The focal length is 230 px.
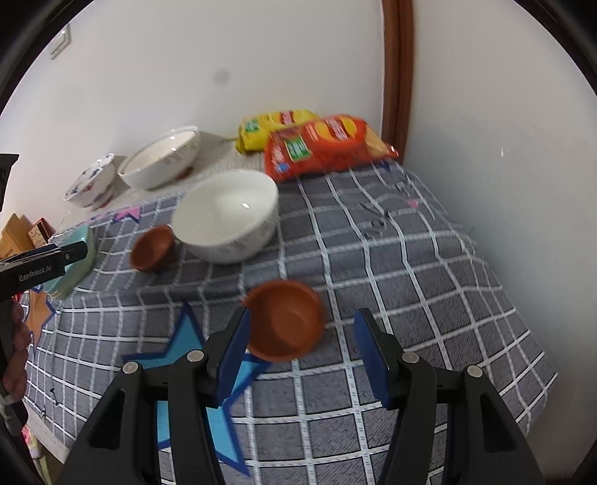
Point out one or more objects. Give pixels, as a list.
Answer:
- yellow snack packet (272, 127)

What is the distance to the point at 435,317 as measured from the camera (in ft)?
0.609

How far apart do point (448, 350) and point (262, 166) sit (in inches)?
15.08

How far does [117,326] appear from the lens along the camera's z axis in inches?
8.05

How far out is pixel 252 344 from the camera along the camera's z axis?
0.168 meters

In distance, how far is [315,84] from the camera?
0.423 meters

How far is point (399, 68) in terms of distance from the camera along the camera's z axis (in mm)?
359

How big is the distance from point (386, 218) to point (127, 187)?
0.570 meters

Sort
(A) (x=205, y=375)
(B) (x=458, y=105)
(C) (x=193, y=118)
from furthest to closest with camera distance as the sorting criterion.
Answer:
(C) (x=193, y=118) → (B) (x=458, y=105) → (A) (x=205, y=375)

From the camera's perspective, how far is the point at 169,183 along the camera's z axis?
1.266 feet

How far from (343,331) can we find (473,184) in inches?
13.67

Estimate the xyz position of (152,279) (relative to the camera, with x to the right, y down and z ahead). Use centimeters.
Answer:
(-18.9, 3.2, 24.4)

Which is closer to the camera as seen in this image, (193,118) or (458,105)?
(458,105)

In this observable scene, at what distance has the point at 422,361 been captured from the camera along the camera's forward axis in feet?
0.226

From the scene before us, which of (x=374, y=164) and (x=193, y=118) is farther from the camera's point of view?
(x=193, y=118)

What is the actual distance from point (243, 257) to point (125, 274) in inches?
7.64

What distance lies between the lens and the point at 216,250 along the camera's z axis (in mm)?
203

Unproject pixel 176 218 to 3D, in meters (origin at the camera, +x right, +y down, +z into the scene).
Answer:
(-0.143, -0.040, 0.229)
